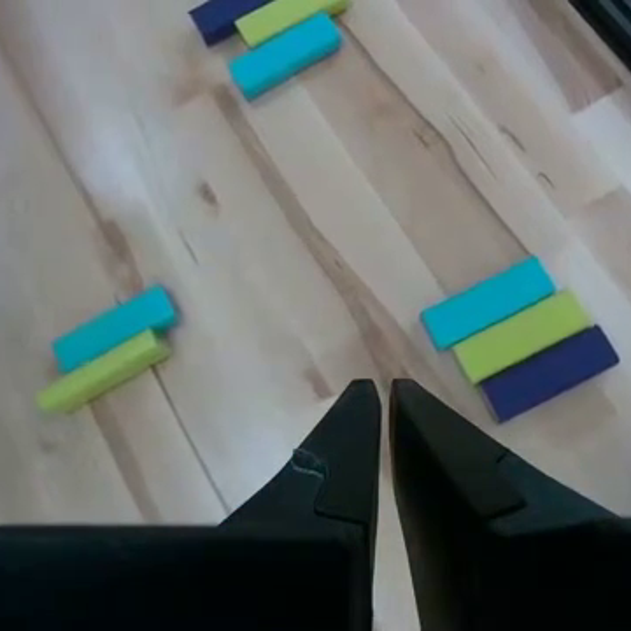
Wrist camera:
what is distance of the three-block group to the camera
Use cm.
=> ~32.1 cm.
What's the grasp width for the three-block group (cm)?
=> ~7.7 cm.
